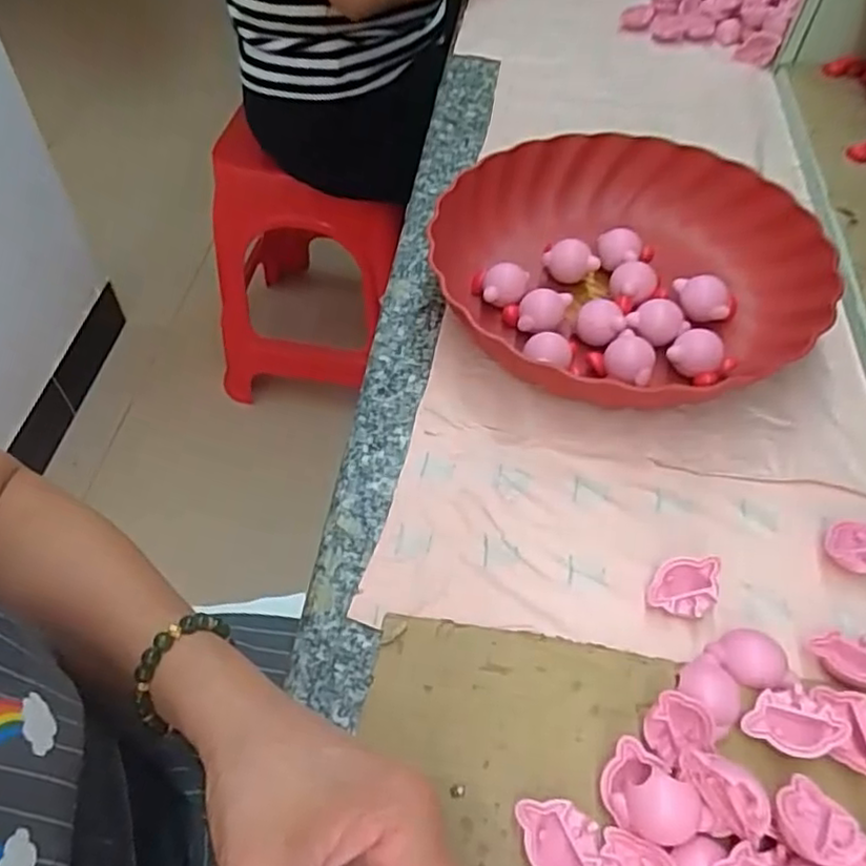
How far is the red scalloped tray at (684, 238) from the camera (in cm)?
45.9
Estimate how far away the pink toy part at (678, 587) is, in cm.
34.3
